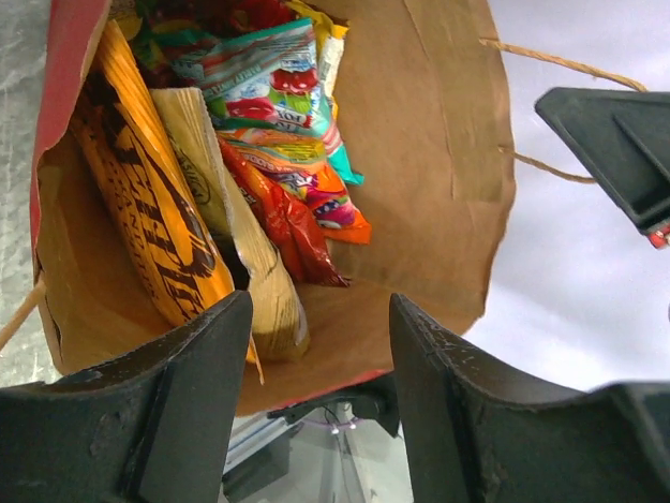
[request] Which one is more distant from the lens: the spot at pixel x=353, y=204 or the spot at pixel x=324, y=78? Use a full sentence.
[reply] In terms of distance to the camera, between the spot at pixel x=353, y=204 and the spot at pixel x=324, y=78 the larger belongs to the spot at pixel x=353, y=204.
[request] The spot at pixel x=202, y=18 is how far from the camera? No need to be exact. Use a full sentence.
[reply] The distance from the camera to the spot at pixel x=202, y=18 is 33 cm.
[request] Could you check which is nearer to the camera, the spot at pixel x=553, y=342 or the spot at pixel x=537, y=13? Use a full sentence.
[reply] Of the spot at pixel x=553, y=342 and the spot at pixel x=537, y=13, the lower depth value goes to the spot at pixel x=537, y=13.
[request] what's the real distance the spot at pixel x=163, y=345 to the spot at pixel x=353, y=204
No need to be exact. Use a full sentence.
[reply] In the real scene, the spot at pixel x=163, y=345 and the spot at pixel x=353, y=204 are separated by 31 cm, point to point.
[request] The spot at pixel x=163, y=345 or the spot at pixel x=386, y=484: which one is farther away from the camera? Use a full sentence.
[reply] Seen from the camera, of the spot at pixel x=163, y=345 and the spot at pixel x=386, y=484 the further one is the spot at pixel x=386, y=484.
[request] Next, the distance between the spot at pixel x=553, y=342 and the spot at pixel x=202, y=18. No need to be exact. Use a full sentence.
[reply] The vector from the spot at pixel x=553, y=342 to the spot at pixel x=202, y=18 has a length of 65 cm.
